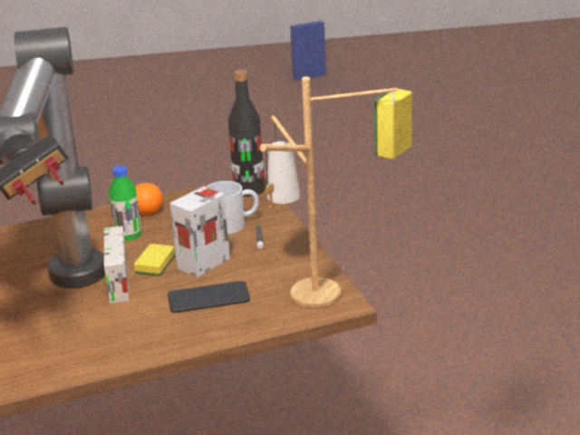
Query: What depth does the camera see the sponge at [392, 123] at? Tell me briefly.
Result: 2.0 meters or so.
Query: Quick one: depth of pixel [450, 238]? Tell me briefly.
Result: Close to 3.7 meters.
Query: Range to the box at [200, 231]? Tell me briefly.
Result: The depth is 2.2 meters.
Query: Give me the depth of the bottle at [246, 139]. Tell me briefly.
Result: It's 2.5 meters away.
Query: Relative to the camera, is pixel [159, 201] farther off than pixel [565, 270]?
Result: no
